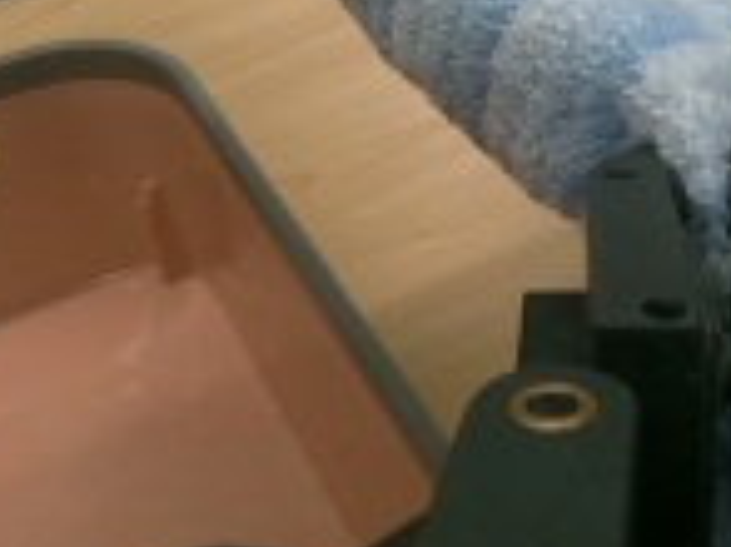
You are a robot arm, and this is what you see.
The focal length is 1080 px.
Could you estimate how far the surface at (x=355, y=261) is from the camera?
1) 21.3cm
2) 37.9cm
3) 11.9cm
2
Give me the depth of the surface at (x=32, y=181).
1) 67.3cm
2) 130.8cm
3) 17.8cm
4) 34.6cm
4
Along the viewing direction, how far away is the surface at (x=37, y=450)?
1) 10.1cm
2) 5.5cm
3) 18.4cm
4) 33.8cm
4
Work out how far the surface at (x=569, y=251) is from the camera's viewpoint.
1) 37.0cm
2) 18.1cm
1
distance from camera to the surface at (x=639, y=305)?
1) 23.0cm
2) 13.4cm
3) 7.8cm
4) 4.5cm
3
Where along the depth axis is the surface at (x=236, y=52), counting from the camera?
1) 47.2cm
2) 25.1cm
1
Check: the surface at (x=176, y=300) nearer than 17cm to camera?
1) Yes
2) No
2
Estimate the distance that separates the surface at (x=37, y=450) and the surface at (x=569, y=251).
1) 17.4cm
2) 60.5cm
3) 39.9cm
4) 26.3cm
1
